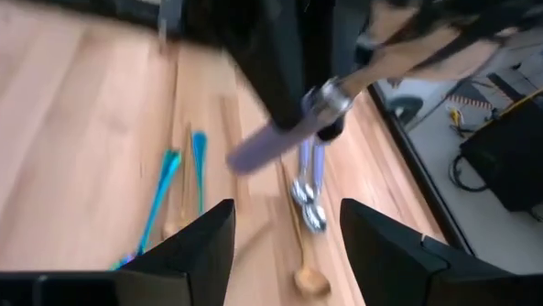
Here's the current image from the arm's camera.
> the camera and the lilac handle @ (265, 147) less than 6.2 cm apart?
no
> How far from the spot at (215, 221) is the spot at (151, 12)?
51.8 cm
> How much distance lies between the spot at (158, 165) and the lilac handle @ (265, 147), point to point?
23.9 cm
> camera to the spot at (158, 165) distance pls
33.5 cm
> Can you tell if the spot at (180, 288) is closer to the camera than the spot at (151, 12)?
yes
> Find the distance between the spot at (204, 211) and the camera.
32.0 cm
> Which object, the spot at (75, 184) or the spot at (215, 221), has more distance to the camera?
the spot at (75, 184)
